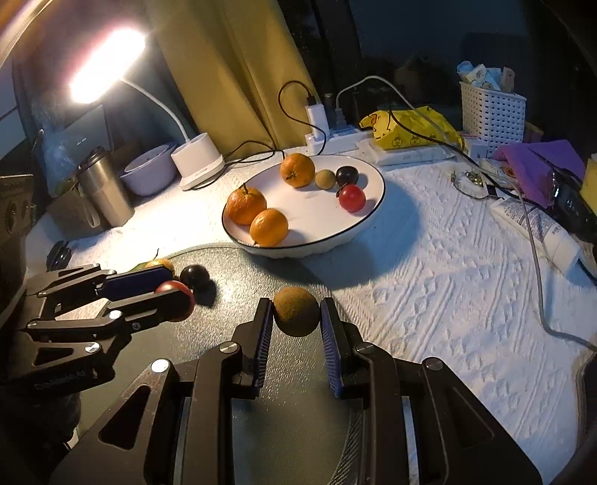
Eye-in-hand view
The straight-line distance between the surface at (437, 225) and the brown fruit @ (297, 312) is 16.6 centimeters.
By my estimate, the brown fruit @ (297, 312) is 11.2 centimeters from the camera.
Ranking the surface at (231, 188) and the surface at (482, 201) by depth, the farther comes out as the surface at (231, 188).
From the viewpoint of this photo, the surface at (282, 282) is 19.0 centimeters away.
Out of the surface at (259, 279) and the surface at (223, 69), closest to the camera is the surface at (259, 279).
The distance between the lens and the surface at (345, 146) is 35.7 centimeters.
The depth of the surface at (437, 225) is 19.2 centimeters.
Straight-line distance, the surface at (482, 201) to the surface at (259, 279): 25.6 centimeters.
